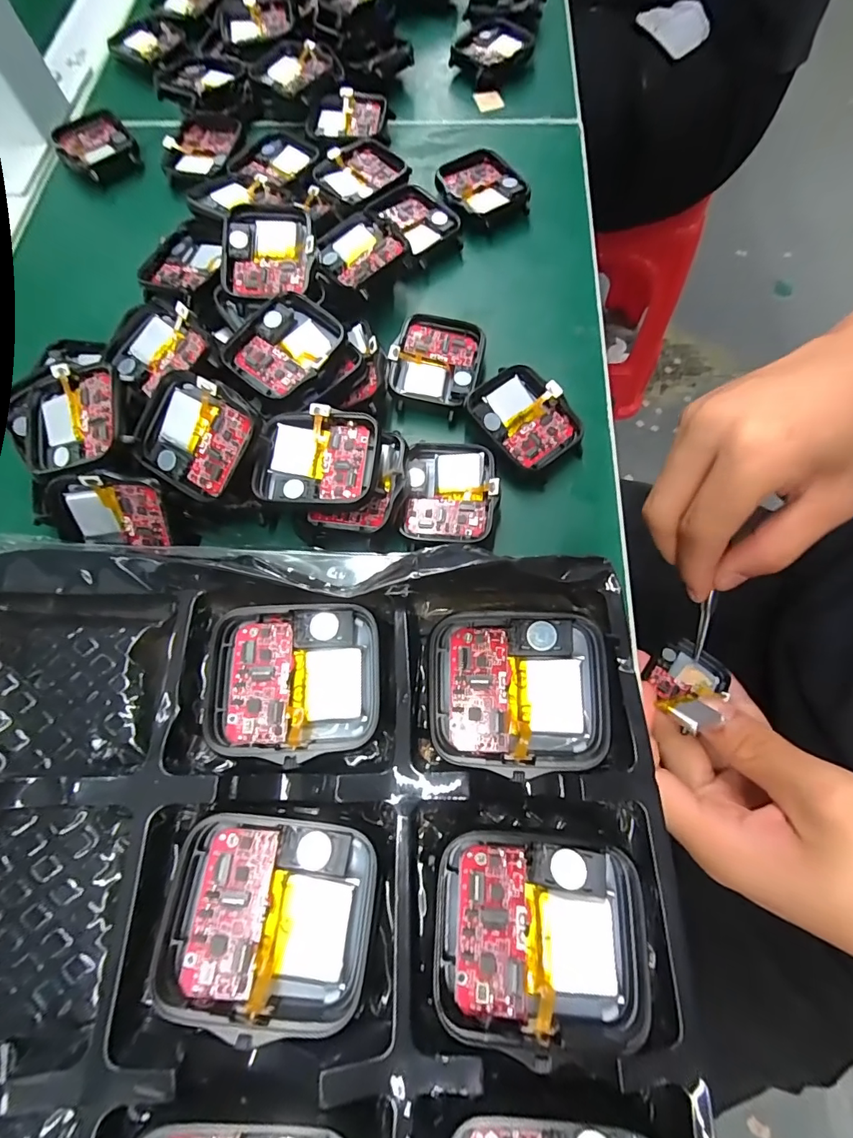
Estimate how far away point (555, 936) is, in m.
0.092
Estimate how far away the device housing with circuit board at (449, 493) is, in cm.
17.4
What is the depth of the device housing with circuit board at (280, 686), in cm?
11.7
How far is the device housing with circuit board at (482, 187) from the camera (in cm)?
23.0
